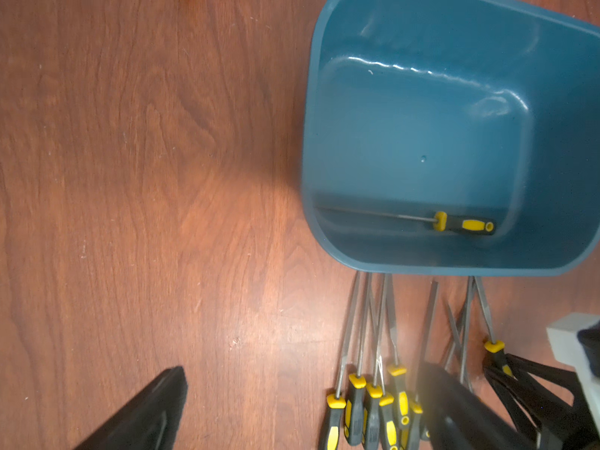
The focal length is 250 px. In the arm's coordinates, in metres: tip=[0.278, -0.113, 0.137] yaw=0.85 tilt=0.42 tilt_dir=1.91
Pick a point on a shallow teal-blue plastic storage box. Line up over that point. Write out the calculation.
Shallow teal-blue plastic storage box: pixel (468, 111)
Going straight down, the gripper lands at: (274, 274)
Error right in the image ≈ 0.182 m
Error up in the image ≈ 0.136 m
Image right, in the arm's axes = (cos(yaw), sin(yaw)) = (cos(0.85), sin(0.85)) = (0.660, 0.751)
Image up, in the arm's axes = (-sin(yaw), cos(yaw)) = (-0.751, 0.660)
Move = error right · image right + error up · image up = 0.182 · (0.660, 0.751) + 0.136 · (-0.751, 0.660) = (0.018, 0.226) m
Goal = tip + move = (0.278, -0.113) + (0.018, 0.226) = (0.296, 0.113) m
Distance to move = √(0.018² + 0.226²) = 0.227 m
Already lined up (within 0.02 m)? 0.227 ≥ 0.02, so no
